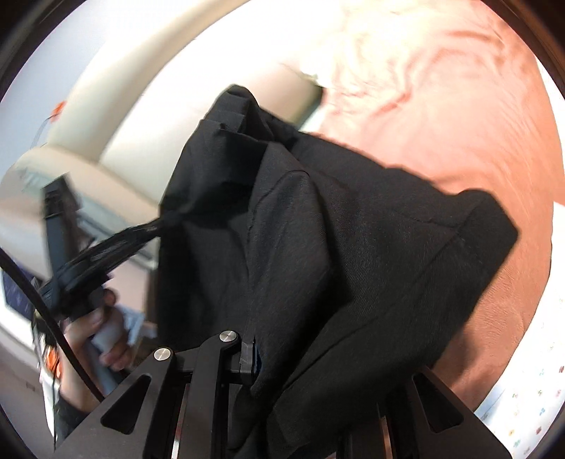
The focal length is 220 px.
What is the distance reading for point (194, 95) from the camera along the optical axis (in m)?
0.667

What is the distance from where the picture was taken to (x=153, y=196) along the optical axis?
71.5 centimetres

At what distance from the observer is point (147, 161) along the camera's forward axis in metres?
0.677

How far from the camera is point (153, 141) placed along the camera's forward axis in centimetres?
66.7

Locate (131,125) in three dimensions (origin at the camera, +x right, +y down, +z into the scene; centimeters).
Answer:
(-57.2, -42.4, 61.4)

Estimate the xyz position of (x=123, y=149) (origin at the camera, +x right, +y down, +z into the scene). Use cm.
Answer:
(-60.2, -33.5, 63.3)

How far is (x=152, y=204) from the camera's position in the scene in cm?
72.2

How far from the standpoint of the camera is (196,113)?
2.250ft

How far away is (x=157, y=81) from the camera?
0.589 meters

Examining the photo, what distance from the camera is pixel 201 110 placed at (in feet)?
2.257

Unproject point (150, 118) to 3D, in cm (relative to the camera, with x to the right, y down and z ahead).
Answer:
(-49.4, -44.8, 63.7)

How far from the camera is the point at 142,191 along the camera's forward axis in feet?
2.293
